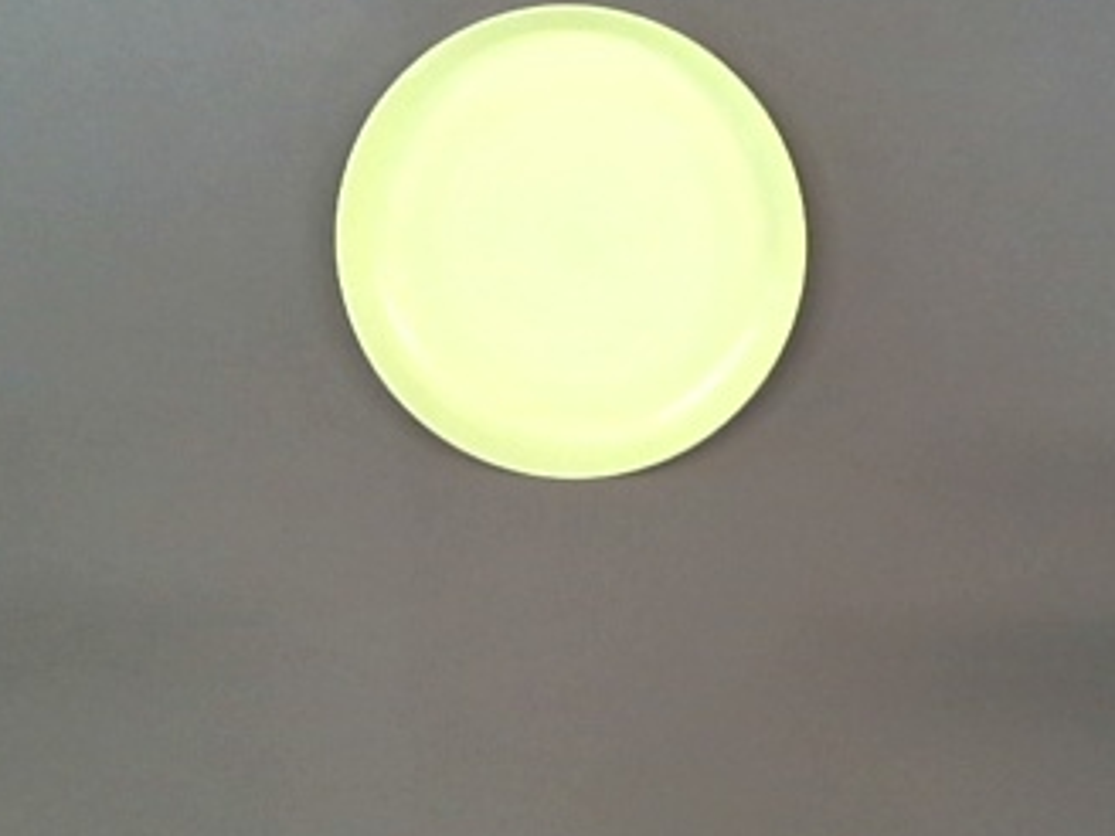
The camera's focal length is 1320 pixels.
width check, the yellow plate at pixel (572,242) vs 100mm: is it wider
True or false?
True.
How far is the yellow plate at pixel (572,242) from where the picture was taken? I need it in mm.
Approximately 523mm.
